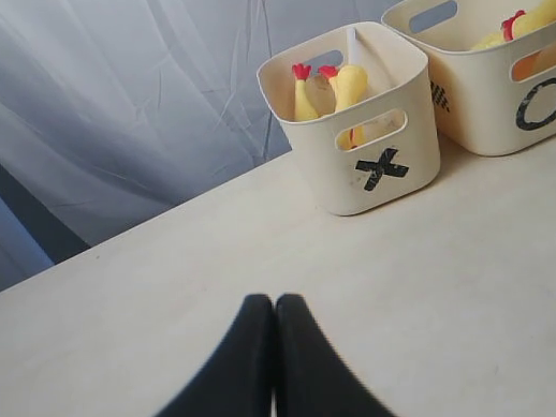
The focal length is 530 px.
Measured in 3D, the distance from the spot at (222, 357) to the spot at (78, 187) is 1001 mm.
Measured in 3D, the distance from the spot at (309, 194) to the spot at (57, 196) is 569 mm.
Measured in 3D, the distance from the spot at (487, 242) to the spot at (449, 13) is 421 mm.
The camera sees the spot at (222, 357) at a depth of 88 mm.
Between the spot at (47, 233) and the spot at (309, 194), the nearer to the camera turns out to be the spot at (309, 194).
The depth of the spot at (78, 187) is 1015 mm.
